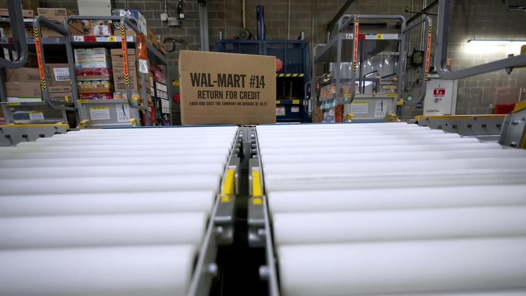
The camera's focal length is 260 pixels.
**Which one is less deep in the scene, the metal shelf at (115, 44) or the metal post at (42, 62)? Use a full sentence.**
Comparing the metal shelf at (115, 44) with the metal post at (42, 62), the nearer to the camera is the metal post.

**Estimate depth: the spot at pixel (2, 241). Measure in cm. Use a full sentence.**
Seen from the camera, the spot at pixel (2, 241) lies at a depth of 88.1 centimetres.

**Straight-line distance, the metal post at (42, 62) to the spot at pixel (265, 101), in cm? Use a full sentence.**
distance from the metal post at (42, 62) to the spot at pixel (265, 101) is roughly 224.2 centimetres

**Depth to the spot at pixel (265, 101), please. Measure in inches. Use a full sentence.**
The range from the camera to the spot at pixel (265, 101) is 85.8 inches.

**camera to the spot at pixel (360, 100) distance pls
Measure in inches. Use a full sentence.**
From where the picture was taken, the spot at pixel (360, 100) is about 119.5 inches away.

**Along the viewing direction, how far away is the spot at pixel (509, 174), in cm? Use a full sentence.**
The depth of the spot at pixel (509, 174) is 107.0 centimetres.

